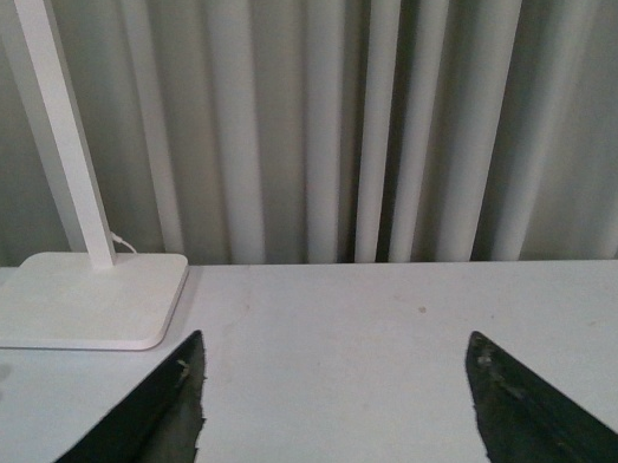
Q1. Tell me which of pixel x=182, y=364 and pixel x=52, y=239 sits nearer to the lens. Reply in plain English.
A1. Out of pixel x=182, y=364 and pixel x=52, y=239, closest to the camera is pixel x=182, y=364.

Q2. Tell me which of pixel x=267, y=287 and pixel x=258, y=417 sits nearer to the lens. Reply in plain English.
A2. Comparing pixel x=267, y=287 and pixel x=258, y=417, the smaller distance from the camera belongs to pixel x=258, y=417.

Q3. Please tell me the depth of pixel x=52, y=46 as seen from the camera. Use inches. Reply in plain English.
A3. The range from the camera to pixel x=52, y=46 is 16.4 in.

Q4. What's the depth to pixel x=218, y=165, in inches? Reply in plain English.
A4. Measured from the camera, pixel x=218, y=165 is 23.9 in away.

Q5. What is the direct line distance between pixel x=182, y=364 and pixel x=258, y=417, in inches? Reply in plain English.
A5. The actual distance between pixel x=182, y=364 and pixel x=258, y=417 is close to 13.7 in.

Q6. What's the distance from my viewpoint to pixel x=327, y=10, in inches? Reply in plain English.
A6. Seen from the camera, pixel x=327, y=10 lies at a depth of 19.1 in.

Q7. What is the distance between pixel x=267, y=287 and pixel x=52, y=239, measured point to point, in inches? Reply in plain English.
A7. The real-world distance between pixel x=267, y=287 and pixel x=52, y=239 is approximately 12.8 in.

